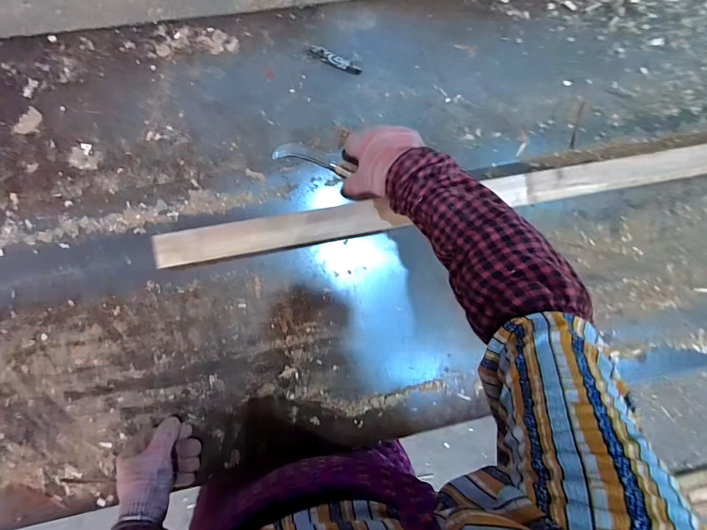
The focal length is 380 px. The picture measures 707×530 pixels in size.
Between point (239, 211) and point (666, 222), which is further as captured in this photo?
point (666, 222)

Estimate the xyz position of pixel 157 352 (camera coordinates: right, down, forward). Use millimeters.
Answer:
(-288, 128, 563)

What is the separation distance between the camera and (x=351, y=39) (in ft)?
1.962

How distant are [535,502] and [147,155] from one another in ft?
2.011

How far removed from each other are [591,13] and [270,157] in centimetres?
59.8

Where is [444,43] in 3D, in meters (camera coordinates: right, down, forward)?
(0.146, -0.356, 0.619)

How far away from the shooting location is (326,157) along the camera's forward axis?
591 millimetres

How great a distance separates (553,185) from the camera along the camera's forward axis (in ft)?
1.871

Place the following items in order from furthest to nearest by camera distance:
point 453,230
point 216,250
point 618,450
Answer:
point 216,250
point 453,230
point 618,450

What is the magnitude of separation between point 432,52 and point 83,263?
621mm

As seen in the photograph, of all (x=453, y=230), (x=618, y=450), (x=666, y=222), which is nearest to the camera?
(x=618, y=450)

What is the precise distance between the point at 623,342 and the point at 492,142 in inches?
15.39

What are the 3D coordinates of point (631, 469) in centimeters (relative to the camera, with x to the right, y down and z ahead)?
(15.0, 11.1, 20.8)

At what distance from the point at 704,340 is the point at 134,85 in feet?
3.252

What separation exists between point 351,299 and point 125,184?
0.374m

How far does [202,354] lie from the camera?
1.867 ft

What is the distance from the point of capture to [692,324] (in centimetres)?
64.2

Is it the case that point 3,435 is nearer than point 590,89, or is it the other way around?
point 3,435

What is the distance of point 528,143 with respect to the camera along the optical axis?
2.076 ft

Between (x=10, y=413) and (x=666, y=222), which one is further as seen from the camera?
(x=666, y=222)

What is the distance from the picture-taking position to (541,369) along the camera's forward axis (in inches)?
11.05

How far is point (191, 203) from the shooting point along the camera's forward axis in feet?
1.884

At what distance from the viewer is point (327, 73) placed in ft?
1.953
